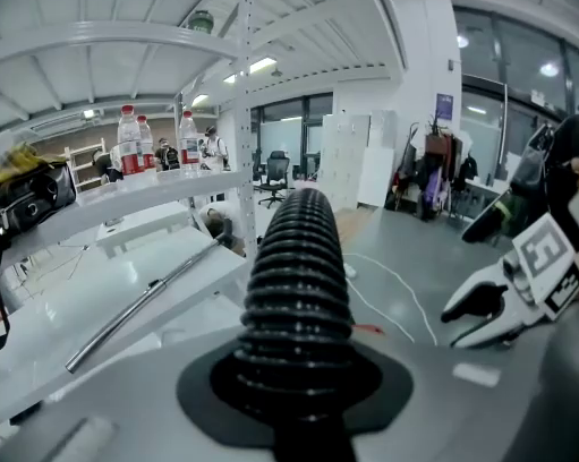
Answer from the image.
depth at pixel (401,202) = 2.80 m
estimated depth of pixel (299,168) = 4.41 m
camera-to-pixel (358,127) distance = 2.68 m
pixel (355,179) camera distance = 3.02 m
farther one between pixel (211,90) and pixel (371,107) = Pixel (211,90)
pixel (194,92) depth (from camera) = 0.60 m
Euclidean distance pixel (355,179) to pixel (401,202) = 0.96 m
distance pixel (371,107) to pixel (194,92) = 3.35 m
